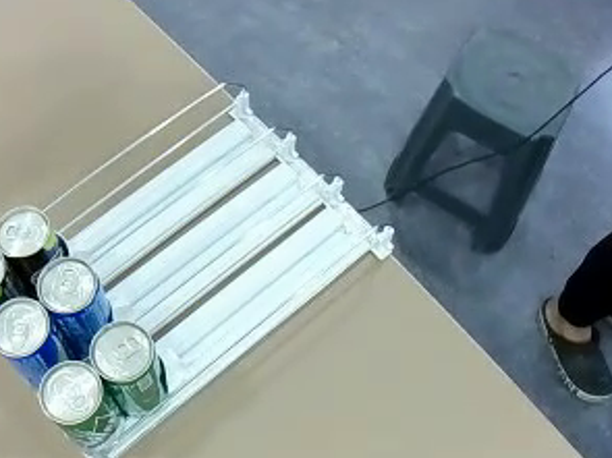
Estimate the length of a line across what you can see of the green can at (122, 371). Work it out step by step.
Physical size ≈ 4.6 cm
Endpoints: (104, 381), (156, 355)
Apparent size = √((156 − 104)² + (381 − 355)²) = 58 px
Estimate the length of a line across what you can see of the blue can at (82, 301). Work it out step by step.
Physical size ≈ 4.8 cm
Endpoints: (52, 319), (103, 290)
Apparent size = √((103 − 52)² + (319 − 290)²) = 59 px
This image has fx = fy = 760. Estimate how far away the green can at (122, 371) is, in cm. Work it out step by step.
Distance from the camera = focal length × physical size ÷ apparent size = 760 × 4.6 ÷ 58 = 60.3 cm
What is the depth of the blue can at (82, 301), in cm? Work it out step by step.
Distance from the camera = focal length × physical size ÷ apparent size = 760 × 4.8 ÷ 59 = 61.8 cm
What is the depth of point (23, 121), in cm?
83.8
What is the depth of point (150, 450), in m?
0.70
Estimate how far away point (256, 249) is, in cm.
77.9
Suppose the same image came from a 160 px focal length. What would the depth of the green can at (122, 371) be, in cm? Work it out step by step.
Distance from the camera = focal length × physical size ÷ apparent size = 160 × 4.6 ÷ 58 = 12.7 cm
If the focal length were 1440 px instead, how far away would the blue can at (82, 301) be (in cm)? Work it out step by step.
Distance from the camera = focal length × physical size ÷ apparent size = 1440 × 4.8 ÷ 59 = 117.2 cm
